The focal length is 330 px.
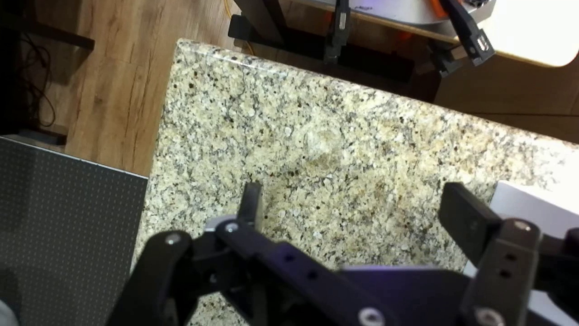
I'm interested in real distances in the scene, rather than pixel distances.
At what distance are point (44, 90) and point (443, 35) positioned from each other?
58.40 inches

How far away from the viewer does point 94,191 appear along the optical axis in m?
1.349

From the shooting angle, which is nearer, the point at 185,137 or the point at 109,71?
the point at 185,137

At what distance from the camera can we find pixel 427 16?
15.23 inches

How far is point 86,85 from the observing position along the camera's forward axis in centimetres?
129.6

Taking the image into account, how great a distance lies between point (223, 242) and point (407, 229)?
0.399 m

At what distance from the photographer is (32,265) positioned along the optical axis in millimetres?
1422

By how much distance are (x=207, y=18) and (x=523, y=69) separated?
3.357ft

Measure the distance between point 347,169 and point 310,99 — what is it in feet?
0.346

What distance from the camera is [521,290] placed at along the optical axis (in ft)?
0.254

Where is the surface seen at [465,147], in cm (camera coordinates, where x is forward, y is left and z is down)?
(43.5, -22.7, -2.1)

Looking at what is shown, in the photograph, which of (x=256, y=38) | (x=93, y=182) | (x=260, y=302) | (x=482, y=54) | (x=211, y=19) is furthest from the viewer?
(x=93, y=182)

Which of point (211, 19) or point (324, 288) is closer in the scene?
point (324, 288)

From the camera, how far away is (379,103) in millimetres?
428

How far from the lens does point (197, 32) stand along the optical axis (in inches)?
48.85

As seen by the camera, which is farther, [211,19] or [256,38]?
[211,19]

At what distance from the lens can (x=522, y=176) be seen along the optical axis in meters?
0.438

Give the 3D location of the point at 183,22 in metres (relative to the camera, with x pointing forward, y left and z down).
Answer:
(1.240, 0.405, -0.526)

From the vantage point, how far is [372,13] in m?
0.389

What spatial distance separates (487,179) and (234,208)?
345 mm

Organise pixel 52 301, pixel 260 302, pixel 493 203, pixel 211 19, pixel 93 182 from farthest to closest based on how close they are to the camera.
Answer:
pixel 52 301 > pixel 93 182 > pixel 211 19 > pixel 493 203 > pixel 260 302

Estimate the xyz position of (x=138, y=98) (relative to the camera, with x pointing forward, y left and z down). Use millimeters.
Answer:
(1291, 597, -256)

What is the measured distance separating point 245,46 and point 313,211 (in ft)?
2.984
